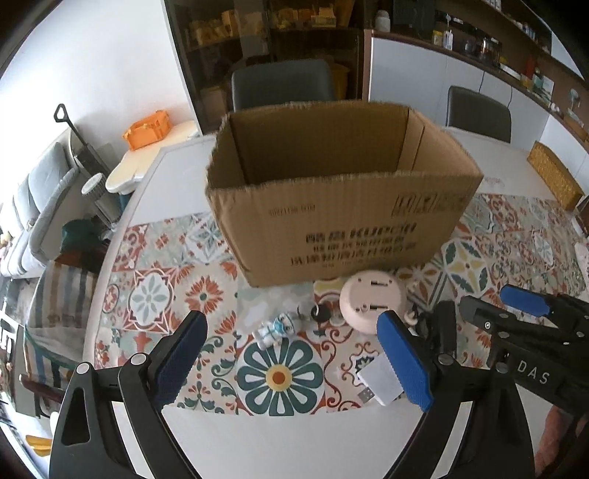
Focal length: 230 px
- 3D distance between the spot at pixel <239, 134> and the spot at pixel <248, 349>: 0.25 m
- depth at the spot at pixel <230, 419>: 0.18 m
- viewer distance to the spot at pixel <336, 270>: 0.24 m
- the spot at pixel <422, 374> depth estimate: 0.06 m
